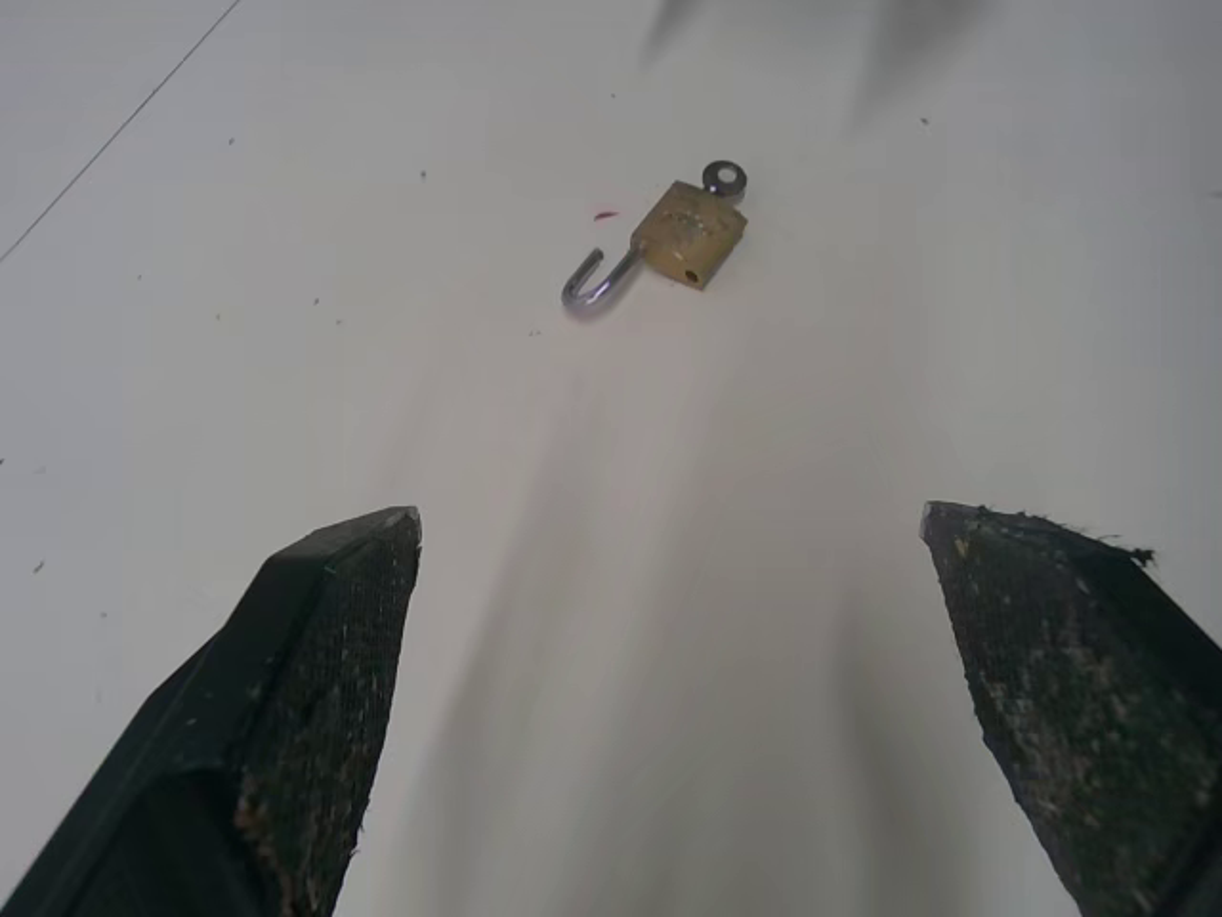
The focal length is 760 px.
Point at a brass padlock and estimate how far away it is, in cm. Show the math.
Position in the image: (690, 234)
Opposite edges: (642, 224), (695, 287)
Span in pixels = sqrt((695 - 642)^2 + (287 - 224)^2) = 82 px
Real span ≈ 2.3 cm
Depth = focal length * real span / span in pixels = 760 * 2.3 / 82 = 21.3 cm
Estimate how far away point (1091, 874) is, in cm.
7.1
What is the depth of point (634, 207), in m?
0.221
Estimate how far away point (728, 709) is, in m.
0.152
